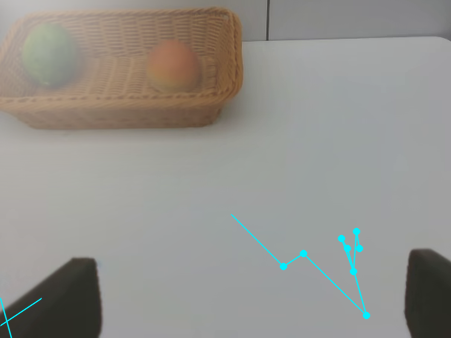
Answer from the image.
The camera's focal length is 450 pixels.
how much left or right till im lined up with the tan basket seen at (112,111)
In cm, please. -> 14.4cm to the left
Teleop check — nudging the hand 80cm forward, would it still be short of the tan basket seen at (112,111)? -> No
